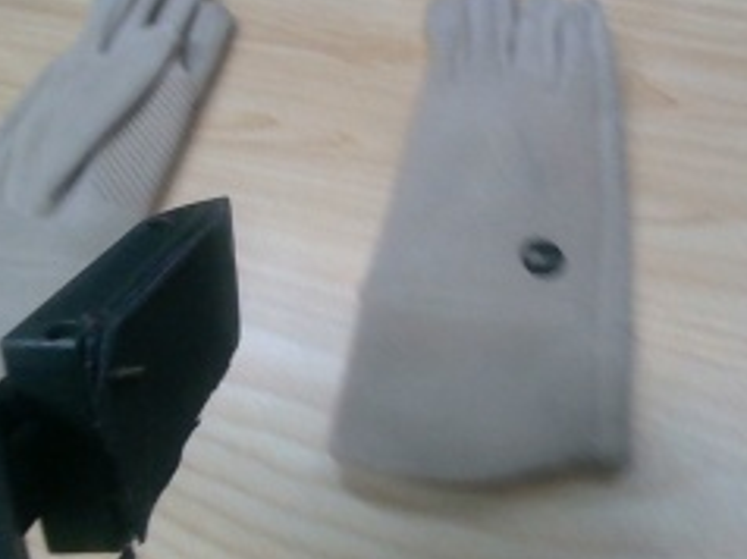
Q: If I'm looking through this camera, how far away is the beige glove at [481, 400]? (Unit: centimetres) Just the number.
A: 20.0
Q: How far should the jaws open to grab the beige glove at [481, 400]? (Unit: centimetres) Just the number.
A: 8.7
